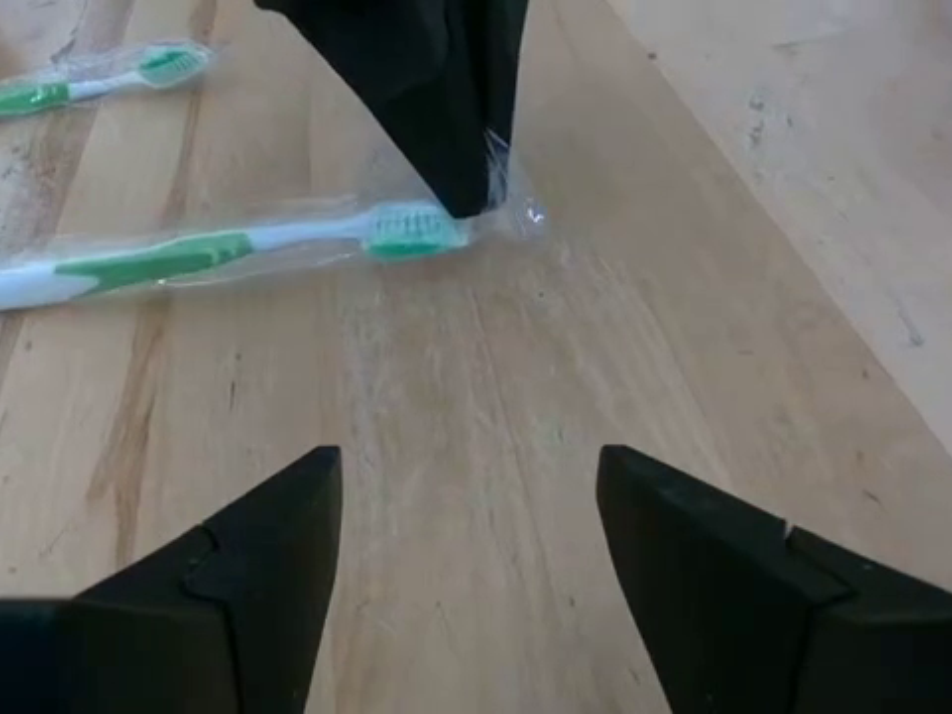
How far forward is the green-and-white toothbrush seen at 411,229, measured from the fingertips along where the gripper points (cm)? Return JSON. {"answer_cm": 9.8}
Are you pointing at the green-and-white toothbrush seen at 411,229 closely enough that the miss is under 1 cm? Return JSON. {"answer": false}
